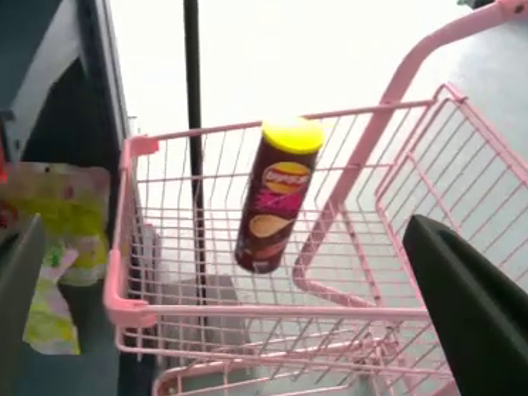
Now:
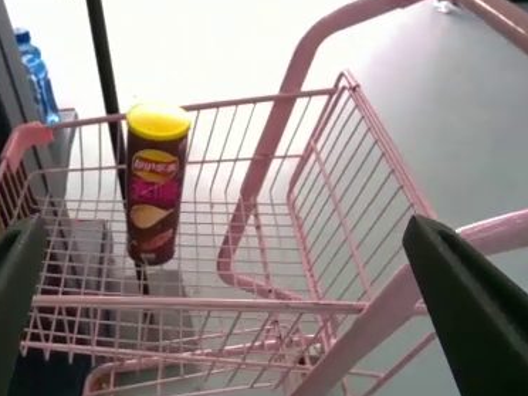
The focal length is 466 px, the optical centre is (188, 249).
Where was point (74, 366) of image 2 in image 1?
[142, 371]
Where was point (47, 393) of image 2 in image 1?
out of view
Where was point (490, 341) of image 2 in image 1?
on the gripper
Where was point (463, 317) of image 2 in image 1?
on the gripper
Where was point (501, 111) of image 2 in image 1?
out of view
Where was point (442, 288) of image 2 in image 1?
on the gripper
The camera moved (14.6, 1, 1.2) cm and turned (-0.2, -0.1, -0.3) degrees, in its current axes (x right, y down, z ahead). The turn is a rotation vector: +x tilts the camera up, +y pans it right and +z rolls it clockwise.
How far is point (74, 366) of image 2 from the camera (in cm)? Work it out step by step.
Same point in image 1: (142, 371)
Lens distortion: small
Without the rotation = (142, 371) rotated by (0.2, 0.1, 0.3) degrees = (142, 369)
Parallax in x = 142 - 74 = 68 px
Pixels from centre = 142 - 188 = -46 px
Depth = (focal length × move right - pixels from centre × move ahead) / parallax = (466 × 14.6 - (-46) × 1.2) / 68 = (6803.6 - (-55.2)) / 68 = 6858.8 / 68 = 100.9 cm
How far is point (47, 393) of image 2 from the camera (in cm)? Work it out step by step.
Same point in image 1: out of view, so can't triangulate
Estimated depth ≈ 96.1 cm
